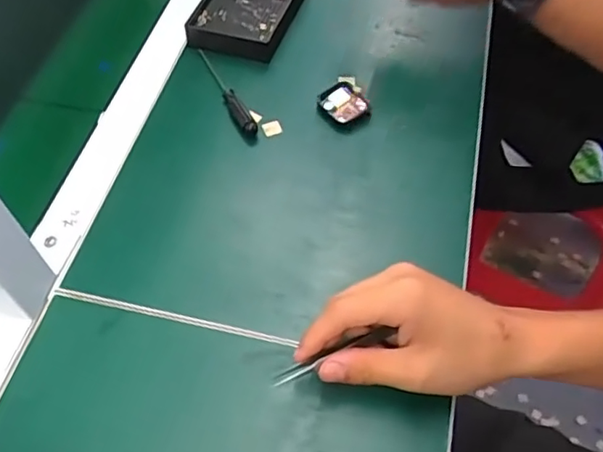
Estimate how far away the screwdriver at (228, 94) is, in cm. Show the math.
Opposite edges: (199, 48), (255, 140)
True size across the view ≈ 10.1 cm
Apparent size = √((255 - 199)² + (140 - 48)²) = 108 px
Focal length ≈ 570 px
Distance from the camera = focal length · true size / apparent size = 570 · 10.1 / 108 = 53.3 cm
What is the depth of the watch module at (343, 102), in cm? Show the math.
Opposite edges: (328, 88), (356, 123)
True size across the view ≈ 4.2 cm
Apparent size = √((356 - 328)² + (123 - 88)²) = 45 px
Distance from the camera = focal length · true size / apparent size = 570 · 4.2 / 45 = 53.2 cm
